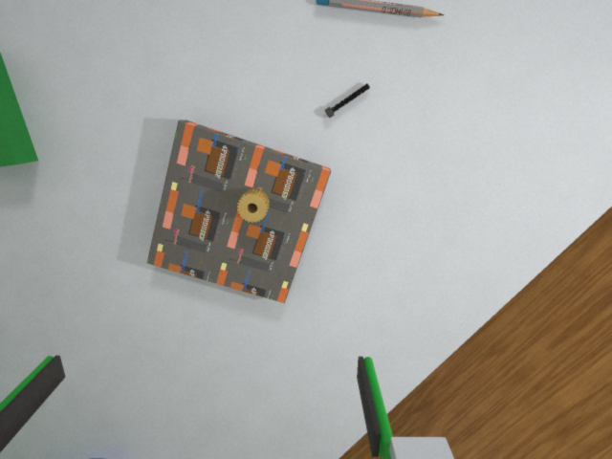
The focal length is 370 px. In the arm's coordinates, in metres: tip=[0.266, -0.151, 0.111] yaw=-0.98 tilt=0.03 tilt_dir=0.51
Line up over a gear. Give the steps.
Gear: pixel (251, 209)
Going straight down, the gripper lands at: (264, 218)
Gap right in the image ~ -0.009 m
Gap up in the image ~ 0.010 m
Image right, in the arm's axes = (cos(yaw), sin(yaw)) = (cos(-0.98), sin(-0.98)) = (0.557, -0.830)
Image up, in the arm's axes = (-sin(yaw), cos(yaw)) = (0.830, 0.557)
Move = gap right * image right + gap up * image up = -0.009 * (0.557, -0.830) + 0.010 * (0.830, 0.557) = (0.003, 0.013) m
Goal = tip + move = (0.266, -0.151) + (0.003, 0.013) = (0.269, -0.138) m
Distance to move = sqrt(0.003**2 + 0.013**2) = 0.013 m
Lined up before the move (within 0.02 m)? 0.013 < 0.02, so yes
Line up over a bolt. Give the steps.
Bolt: pixel (346, 100)
Going straight down, the gripper lands at: (264, 218)
Gap right in the image ~ 0.065 m
Gap up in the image ~ 0.091 m
Image right, in the arm's axes = (cos(yaw), sin(yaw)) = (cos(-0.98), sin(-0.98)) = (0.557, -0.830)
Image up, in the arm's axes = (-sin(yaw), cos(yaw)) = (0.830, 0.557)
Move = gap right * image right + gap up * image up = 0.065 * (0.557, -0.830) + 0.091 * (0.830, 0.557) = (0.112, -0.003) m
Goal = tip + move = (0.266, -0.151) + (0.112, -0.003) = (0.378, -0.154) m
Distance to move = sqrt(0.112**2 + (-0.003)**2) = 0.112 m
Lined up before the move (within 0.02 m)? 0.112 >= 0.02, so no
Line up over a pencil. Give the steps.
Pencil: pixel (381, 8)
Going straight down, the gripper lands at: (264, 218)
Gap right in the image ~ 0.087 m
Gap up in the image ~ 0.155 m
Image right, in the arm's axes = (cos(yaw), sin(yaw)) = (cos(-0.98), sin(-0.98)) = (0.557, -0.830)
Image up, in the arm's axes = (-sin(yaw), cos(yaw)) = (0.830, 0.557)
Move = gap right * image right + gap up * image up = 0.087 * (0.557, -0.830) + 0.155 * (0.830, 0.557) = (0.177, 0.014) m
Goal = tip + move = (0.266, -0.151) + (0.177, 0.014) = (0.443, -0.137) m
Distance to move = sqrt(0.177**2 + 0.014**2) = 0.178 m
Lined up before the move (within 0.02 m)? 0.178 >= 0.02, so no
